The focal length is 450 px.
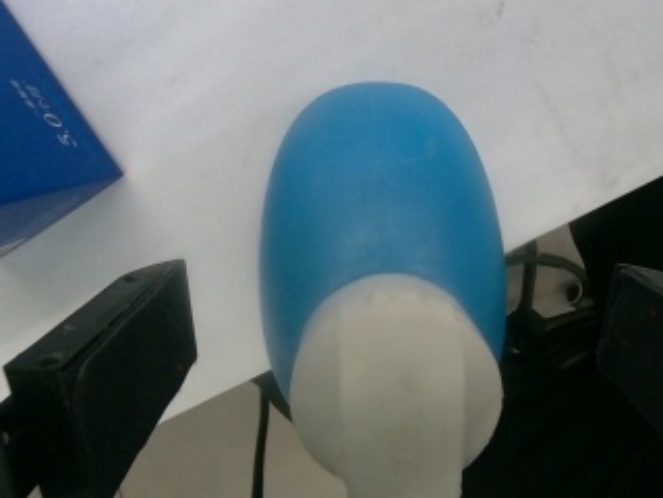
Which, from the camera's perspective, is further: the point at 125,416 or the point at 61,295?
the point at 61,295

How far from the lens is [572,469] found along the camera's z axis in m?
0.34

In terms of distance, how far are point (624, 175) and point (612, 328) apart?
150mm

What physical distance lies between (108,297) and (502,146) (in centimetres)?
17.9

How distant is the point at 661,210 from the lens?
0.32 metres

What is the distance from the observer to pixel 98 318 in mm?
75

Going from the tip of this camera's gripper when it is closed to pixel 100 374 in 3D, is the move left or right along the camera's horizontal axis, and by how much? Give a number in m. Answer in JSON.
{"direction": "left", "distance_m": 0.048}

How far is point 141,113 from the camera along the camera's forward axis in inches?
8.27

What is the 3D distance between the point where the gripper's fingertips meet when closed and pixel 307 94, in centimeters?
12.2

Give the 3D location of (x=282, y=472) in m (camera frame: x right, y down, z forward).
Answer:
(-0.111, 0.514, 1.038)

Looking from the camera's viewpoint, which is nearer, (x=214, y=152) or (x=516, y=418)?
(x=214, y=152)

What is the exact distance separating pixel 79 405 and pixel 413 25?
189mm

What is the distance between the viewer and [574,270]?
2.482 ft

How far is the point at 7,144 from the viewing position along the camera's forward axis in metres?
0.16

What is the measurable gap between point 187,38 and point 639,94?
203 millimetres

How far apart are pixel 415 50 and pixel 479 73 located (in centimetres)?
3.0

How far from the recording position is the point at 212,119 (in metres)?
0.21

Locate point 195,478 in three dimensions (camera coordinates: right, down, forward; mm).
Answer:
(-307, 521, 1030)

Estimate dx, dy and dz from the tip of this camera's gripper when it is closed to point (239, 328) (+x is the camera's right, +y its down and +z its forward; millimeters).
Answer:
(-62, 34, 125)

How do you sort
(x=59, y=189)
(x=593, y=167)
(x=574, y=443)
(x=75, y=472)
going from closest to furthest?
1. (x=75, y=472)
2. (x=59, y=189)
3. (x=593, y=167)
4. (x=574, y=443)

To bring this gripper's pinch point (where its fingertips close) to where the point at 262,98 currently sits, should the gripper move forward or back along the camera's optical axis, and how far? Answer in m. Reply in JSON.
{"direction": "forward", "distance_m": 0.092}

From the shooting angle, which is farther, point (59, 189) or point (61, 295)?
point (61, 295)

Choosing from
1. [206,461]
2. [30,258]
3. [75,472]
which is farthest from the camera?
[206,461]

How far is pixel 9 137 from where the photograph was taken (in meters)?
0.16

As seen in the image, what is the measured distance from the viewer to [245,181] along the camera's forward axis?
0.22 metres

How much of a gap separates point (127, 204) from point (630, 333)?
213 mm

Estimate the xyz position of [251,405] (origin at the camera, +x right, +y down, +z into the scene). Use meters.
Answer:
(-0.171, 0.337, 0.976)
